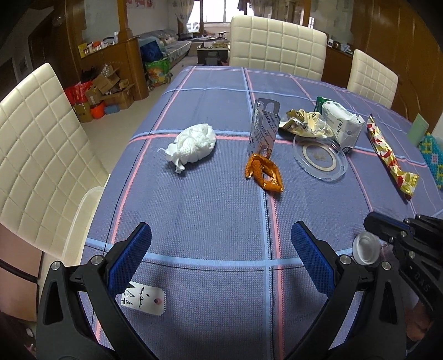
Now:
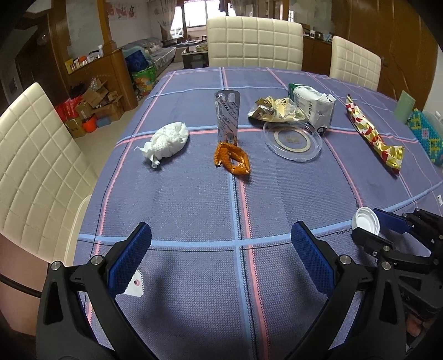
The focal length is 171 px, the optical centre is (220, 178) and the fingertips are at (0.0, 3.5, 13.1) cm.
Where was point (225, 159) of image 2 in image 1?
[258, 173]
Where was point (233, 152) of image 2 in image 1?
[265, 165]
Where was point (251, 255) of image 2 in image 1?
[279, 275]
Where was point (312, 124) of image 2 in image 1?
[338, 142]
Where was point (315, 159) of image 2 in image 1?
[340, 180]
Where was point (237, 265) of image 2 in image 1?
[265, 286]
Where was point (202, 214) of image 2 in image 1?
[231, 230]
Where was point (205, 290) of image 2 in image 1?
[233, 312]
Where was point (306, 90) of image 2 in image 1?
[335, 106]
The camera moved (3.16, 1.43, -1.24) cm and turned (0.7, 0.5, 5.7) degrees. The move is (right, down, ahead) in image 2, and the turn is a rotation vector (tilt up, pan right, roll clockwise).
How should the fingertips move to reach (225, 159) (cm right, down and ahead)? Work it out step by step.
Match in image 1: (258, 173)
Lens distortion: small
With the camera's turn undone = (258, 173) rotated by (-0.7, -0.5, -5.7) degrees = (256, 171)
Shift in x = 256 - 225 = 31 px
Pixels from centre = 256 - 220 = 36 px
Depth = (focal length * move right - pixels from centre * move ahead) / shift = (171 * 3.16 - 36 * (-1.24)) / 31 = (540.36 - (-44.64)) / 31 = 585 / 31 = 18.9 cm
Right of the camera = (x - centre x) * depth / focal length = (225 - 220) * 18.9 / 171 = 0.6 cm
Down from the camera = (y - centre y) * depth / focal length = (159 - 178) * 18.9 / 171 = -2.1 cm
From the fingertips = (right, down, depth) - fingertips = (0.6, -2.1, 18.9) - (0.0, 3.5, 13.1) = (0.6, -5.6, 5.8) cm
Between the fingers? no
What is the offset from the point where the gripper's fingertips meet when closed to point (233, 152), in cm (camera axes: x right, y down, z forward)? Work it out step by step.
Match in image 1: (265, 165)
Lens distortion: small
With the camera's turn undone = (265, 165) rotated by (-0.7, -0.5, -5.7) degrees = (262, 163)
Shift in x = 262 - 233 = 29 px
Pixels from centre = 262 - 220 = 42 px
Depth = (focal length * move right - pixels from centre * move ahead) / shift = (171 * 3.16 - 42 * (-1.24)) / 29 = (540.36 - (-52.08)) / 29 = 592.44 / 29 = 20.4 cm
Right of the camera = (x - centre x) * depth / focal length = (233 - 220) * 20.4 / 171 = 1.6 cm
Down from the camera = (y - centre y) * depth / focal length = (152 - 178) * 20.4 / 171 = -3.1 cm
From the fingertips = (right, down, depth) - fingertips = (1.6, -3.1, 20.4) - (0.0, 3.5, 13.1) = (1.6, -6.6, 7.3) cm
Between the fingers? no
